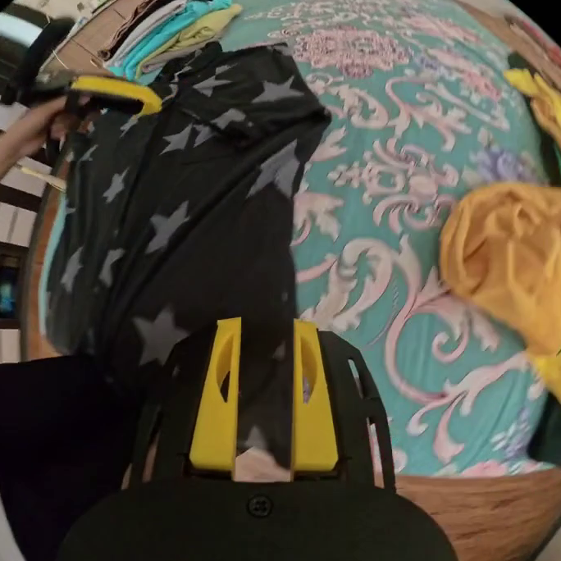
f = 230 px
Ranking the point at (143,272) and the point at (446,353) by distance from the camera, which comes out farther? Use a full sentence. Between the point at (143,272) and the point at (446,353), the greater distance from the camera belongs to the point at (143,272).
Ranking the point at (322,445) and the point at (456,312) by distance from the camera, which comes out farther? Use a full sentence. Between the point at (322,445) and the point at (456,312), the greater distance from the camera belongs to the point at (456,312).
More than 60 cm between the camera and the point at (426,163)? Nope.
